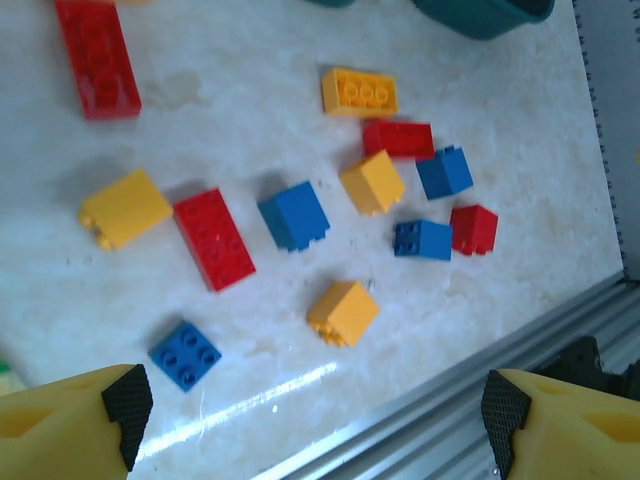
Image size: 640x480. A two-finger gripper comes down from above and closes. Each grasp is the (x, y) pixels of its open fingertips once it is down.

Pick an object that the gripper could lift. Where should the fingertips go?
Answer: [[149, 386], [214, 323]]

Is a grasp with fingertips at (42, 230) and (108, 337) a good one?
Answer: No

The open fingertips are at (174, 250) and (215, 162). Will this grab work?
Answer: No

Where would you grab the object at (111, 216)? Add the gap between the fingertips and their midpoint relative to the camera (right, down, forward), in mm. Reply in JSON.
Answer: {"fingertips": [[94, 178], [149, 250]], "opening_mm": 54, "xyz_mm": [-117, -17, 241]}

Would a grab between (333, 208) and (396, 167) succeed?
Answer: Yes

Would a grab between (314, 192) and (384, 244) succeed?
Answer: No

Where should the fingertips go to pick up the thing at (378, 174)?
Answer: [[350, 142], [383, 229]]

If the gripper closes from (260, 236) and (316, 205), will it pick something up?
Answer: Yes

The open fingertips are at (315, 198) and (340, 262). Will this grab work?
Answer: No

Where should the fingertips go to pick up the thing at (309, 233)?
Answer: [[264, 176], [308, 264]]

